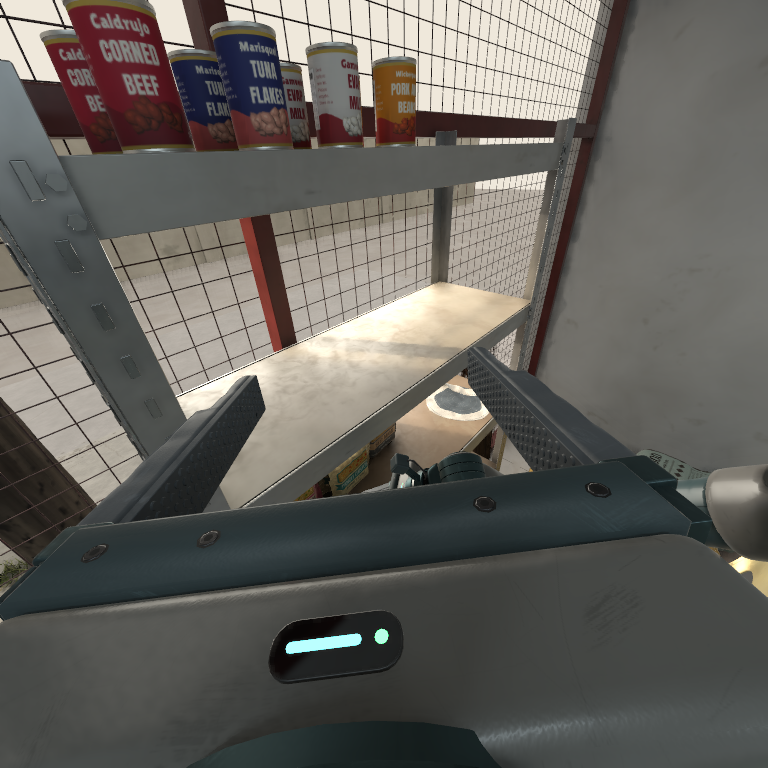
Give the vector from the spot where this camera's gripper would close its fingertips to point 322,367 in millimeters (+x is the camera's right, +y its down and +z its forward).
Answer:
(-108, -29, 442)

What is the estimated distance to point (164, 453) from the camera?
0.414 feet

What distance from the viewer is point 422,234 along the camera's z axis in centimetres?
881.0

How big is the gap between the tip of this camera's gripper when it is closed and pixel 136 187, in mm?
198

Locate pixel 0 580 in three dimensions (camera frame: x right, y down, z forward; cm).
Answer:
(-197.9, 101.4, 172.1)

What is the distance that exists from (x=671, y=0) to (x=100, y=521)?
238.6 cm

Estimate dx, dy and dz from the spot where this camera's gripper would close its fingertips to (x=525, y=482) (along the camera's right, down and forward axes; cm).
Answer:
(4.4, 2.5, -13.3)

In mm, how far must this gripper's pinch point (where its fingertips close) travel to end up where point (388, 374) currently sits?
411

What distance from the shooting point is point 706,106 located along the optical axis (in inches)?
55.57

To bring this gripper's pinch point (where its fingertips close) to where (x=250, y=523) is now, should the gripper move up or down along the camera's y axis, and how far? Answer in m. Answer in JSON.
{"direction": "down", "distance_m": 0.033}

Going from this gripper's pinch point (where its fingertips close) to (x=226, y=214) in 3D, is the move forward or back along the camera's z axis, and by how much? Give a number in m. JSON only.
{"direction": "forward", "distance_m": 0.058}

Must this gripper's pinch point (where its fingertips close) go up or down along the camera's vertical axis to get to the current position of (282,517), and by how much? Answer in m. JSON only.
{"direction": "down", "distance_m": 0.032}

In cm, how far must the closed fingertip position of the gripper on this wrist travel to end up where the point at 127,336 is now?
18.2

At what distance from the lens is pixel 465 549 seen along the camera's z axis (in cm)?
6.1

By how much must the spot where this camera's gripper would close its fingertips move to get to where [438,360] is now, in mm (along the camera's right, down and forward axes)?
(119, -43, 444)

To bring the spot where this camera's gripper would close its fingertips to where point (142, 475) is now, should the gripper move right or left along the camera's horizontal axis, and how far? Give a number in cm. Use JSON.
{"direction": "left", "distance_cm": 7.1}

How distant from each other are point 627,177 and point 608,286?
0.544 metres

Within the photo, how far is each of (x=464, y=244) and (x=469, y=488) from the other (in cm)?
840.2

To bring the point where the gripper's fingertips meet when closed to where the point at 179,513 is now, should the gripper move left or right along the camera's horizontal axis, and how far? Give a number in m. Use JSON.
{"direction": "left", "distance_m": 0.059}

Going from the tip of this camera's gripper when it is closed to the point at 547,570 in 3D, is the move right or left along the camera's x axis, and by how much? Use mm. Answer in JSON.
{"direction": "right", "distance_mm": 39}
